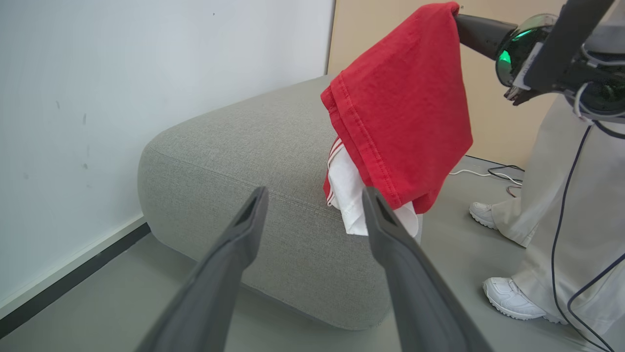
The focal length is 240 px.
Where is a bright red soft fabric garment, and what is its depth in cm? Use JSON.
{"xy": [393, 98], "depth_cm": 23.2}
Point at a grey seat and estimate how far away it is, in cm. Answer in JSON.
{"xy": [257, 143], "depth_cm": 44.5}
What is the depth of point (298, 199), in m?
0.371
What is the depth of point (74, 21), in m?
0.377
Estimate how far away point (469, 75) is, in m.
1.236
